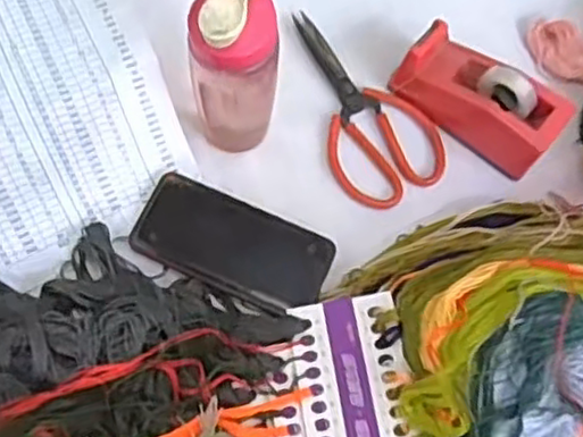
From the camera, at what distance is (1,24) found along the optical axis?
64.4cm

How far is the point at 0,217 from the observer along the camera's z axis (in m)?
0.633

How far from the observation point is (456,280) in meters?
0.610

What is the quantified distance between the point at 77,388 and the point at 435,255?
306 mm

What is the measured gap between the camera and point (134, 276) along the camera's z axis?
2.070 ft

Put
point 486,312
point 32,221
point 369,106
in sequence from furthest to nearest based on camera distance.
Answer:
1. point 369,106
2. point 32,221
3. point 486,312

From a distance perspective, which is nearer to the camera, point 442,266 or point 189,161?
point 442,266

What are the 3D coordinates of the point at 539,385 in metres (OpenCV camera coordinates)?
(0.178, 0.120, 0.561)

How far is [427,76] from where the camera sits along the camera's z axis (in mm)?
684

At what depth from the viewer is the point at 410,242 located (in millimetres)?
681

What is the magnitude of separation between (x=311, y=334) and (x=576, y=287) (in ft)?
0.677

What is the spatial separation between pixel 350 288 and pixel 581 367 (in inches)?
7.38

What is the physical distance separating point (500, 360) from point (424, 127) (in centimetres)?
24.1

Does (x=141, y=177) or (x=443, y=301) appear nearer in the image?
(x=443, y=301)

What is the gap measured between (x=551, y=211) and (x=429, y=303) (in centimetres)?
14.9

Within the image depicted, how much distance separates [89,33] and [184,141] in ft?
0.407

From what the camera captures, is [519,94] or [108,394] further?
[519,94]

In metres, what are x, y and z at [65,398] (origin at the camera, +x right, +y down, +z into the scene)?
(-0.176, 0.140, 0.593)

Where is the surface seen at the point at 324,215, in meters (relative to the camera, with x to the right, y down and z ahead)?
(0.029, -0.003, 0.684)

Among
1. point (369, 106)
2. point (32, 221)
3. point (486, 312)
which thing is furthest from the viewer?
point (369, 106)

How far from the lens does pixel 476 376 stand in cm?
56.4

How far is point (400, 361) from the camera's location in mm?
592

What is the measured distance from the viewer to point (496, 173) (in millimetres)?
706
